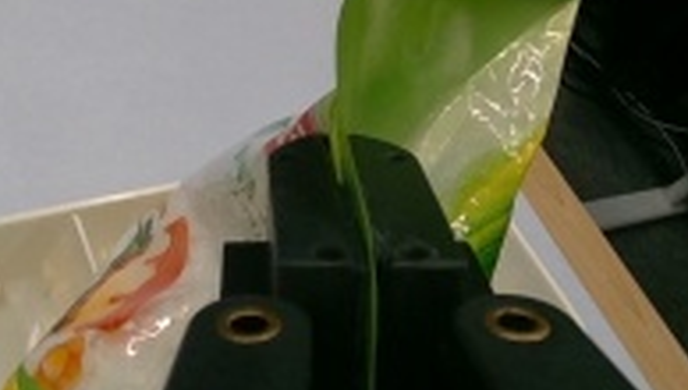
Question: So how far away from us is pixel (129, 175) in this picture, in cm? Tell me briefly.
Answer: Pixel (129, 175) sits 37.0 cm from the camera.

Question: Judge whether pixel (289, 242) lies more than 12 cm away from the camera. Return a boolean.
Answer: false

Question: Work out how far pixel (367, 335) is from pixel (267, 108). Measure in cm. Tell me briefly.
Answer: Going straight from pixel (367, 335) to pixel (267, 108) covers 36.7 cm.

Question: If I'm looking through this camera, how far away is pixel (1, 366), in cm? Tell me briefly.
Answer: Pixel (1, 366) appears at a camera distance of 28.9 cm.

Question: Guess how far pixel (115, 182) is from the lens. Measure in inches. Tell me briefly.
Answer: The distance from the camera to pixel (115, 182) is 14.3 in.

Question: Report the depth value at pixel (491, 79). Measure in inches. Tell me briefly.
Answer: The camera is separated from pixel (491, 79) by 5.6 in.

